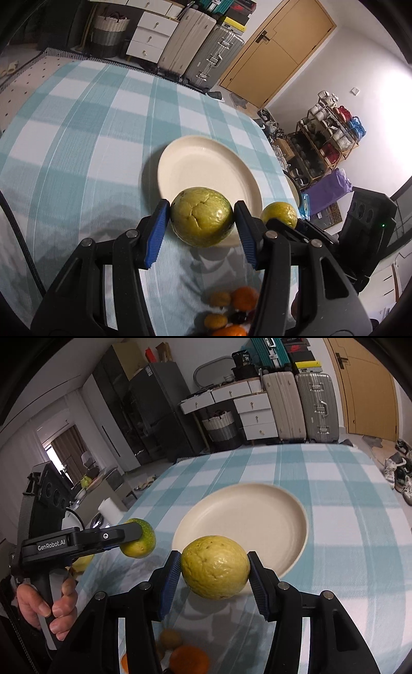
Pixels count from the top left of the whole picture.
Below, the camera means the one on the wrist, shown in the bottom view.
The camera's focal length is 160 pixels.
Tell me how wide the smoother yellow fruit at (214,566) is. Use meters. Close to 0.046 m.
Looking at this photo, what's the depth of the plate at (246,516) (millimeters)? Somewhere near 256 mm.
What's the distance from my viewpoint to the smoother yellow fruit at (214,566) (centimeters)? Estimated at 9.2 cm.
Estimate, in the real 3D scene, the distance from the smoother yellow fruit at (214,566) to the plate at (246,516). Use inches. It comes to 6.9 in.
